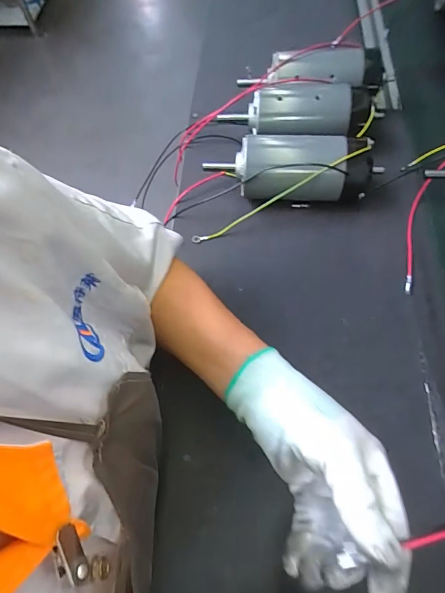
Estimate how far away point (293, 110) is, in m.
0.50
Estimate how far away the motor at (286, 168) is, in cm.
48.7
